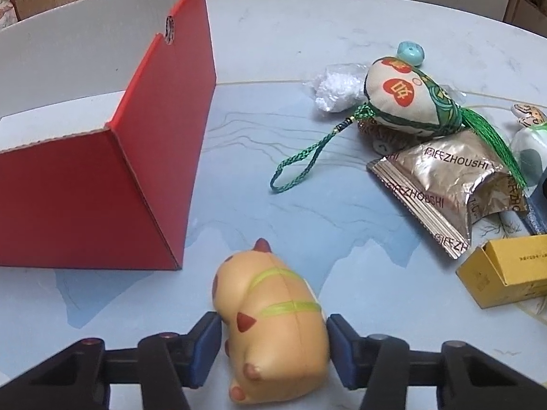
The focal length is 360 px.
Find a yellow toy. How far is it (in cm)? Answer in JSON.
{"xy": [277, 346], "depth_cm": 12.8}
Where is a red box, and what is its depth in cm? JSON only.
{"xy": [52, 148], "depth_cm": 11.5}
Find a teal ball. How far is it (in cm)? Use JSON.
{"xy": [408, 52], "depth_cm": 32.2}
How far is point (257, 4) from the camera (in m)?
0.440
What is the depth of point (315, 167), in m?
0.248
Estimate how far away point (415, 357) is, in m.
0.095
